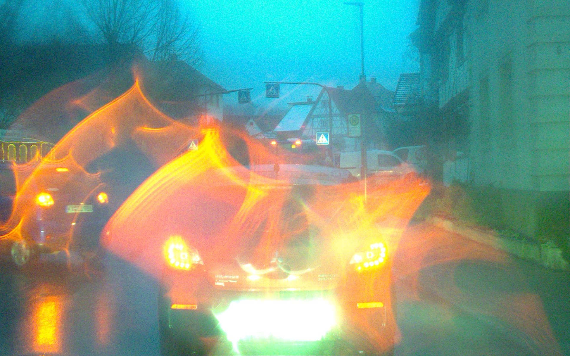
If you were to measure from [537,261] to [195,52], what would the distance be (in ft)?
116

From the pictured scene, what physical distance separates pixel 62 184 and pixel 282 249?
8.18 m

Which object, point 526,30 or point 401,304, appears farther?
point 526,30

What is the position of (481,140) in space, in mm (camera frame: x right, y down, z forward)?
(4178, -708, 21392)

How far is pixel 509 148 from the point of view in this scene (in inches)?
705

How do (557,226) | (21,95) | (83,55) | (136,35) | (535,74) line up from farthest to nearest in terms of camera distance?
(136,35), (83,55), (21,95), (535,74), (557,226)

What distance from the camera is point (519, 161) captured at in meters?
16.8

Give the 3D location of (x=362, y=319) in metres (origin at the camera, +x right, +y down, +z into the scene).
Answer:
(0.49, 0.90, 6.34)

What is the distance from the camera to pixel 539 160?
15.2 m

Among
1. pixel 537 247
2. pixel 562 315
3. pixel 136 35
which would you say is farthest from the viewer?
pixel 136 35

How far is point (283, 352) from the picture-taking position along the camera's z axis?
6.28 meters

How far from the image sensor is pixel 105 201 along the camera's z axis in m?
14.4

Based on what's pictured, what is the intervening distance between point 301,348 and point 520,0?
11.4m

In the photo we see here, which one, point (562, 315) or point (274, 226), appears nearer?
point (274, 226)

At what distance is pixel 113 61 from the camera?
45572 mm

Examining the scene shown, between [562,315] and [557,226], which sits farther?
[557,226]

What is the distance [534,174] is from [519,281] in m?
4.13

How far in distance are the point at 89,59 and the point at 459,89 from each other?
47.3 ft

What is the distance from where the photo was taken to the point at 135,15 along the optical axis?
4637 centimetres

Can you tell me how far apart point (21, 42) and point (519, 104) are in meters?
18.2

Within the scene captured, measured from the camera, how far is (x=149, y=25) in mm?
45169

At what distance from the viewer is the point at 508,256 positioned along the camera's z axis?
49.0ft

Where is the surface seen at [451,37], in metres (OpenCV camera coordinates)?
(4.89, -3.97, 29.64)
